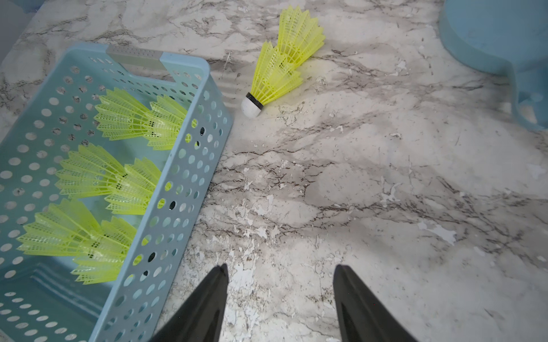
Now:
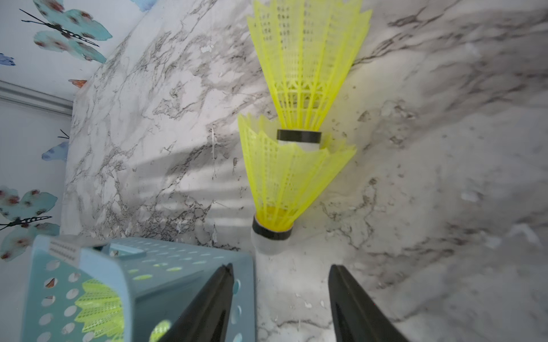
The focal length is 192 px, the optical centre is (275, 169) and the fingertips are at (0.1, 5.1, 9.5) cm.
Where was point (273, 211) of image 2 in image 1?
[262, 88]
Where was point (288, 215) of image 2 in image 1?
[267, 94]
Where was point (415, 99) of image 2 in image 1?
[329, 79]
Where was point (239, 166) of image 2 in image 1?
[240, 78]
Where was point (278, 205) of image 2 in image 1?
[266, 84]
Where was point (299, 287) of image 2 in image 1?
[254, 138]
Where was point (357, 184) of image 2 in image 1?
[297, 102]
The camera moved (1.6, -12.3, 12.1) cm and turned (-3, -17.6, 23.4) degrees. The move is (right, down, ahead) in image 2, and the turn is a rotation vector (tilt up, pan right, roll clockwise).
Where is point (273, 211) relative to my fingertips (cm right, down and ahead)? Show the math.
In image 1: (262, 88)
Lens distortion: small, but non-square pixels can throw off triangulation
Estimated depth ≈ 10.3 cm
Right of the camera ≈ -0.1 cm
Down from the camera ≈ 2.1 cm
Offset = (right, down, depth) - fingertips = (-0.1, 2.1, 10.3) - (0.1, 5.1, 9.5) = (-0.2, -3.0, 0.8) cm
Would closing now pinch that exact spot? no
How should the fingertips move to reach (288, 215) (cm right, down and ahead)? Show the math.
In image 1: (267, 94)
Lens distortion: small, but non-square pixels can throw off triangulation
Estimated depth ≈ 10.5 cm
Right of the camera ≈ 0.8 cm
Down from the camera ≈ 2.3 cm
Offset = (right, down, depth) - fingertips = (0.8, 2.3, 10.5) - (0.1, 5.1, 9.5) = (0.7, -2.8, 1.0) cm
Would closing now pinch that exact spot? no
